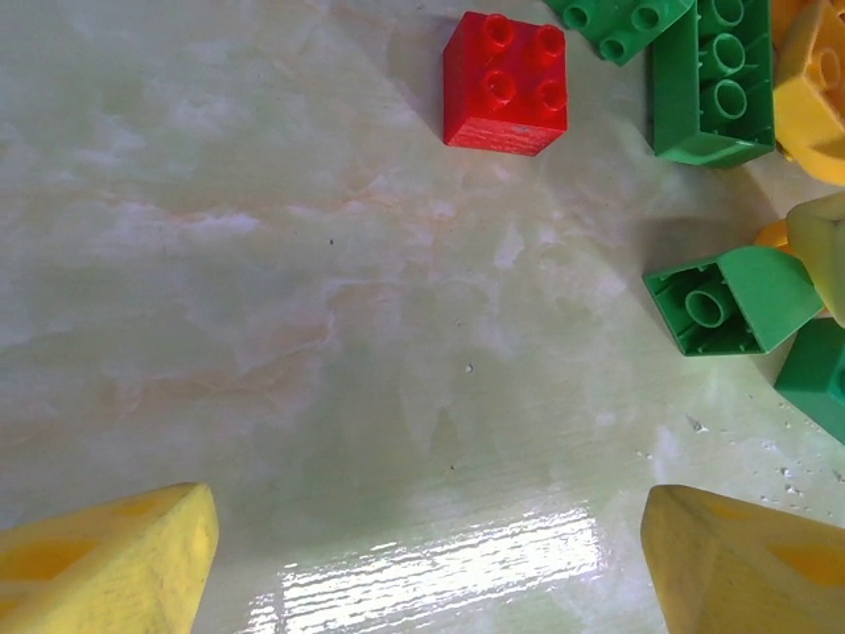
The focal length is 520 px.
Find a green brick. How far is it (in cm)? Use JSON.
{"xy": [734, 303], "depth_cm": 15.7}
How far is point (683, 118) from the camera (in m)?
0.164
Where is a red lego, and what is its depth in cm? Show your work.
Location: (503, 65)
Opposite edges: (444, 83), (565, 83)
Size in the image = 565 − 444 = 121 px
Real size ≈ 3.6 cm
Distance = focal length × real size ÷ size in the image = 520 × 3.6 ÷ 121 = 15.5 cm
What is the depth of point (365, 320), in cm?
14.7
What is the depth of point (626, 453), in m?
0.167
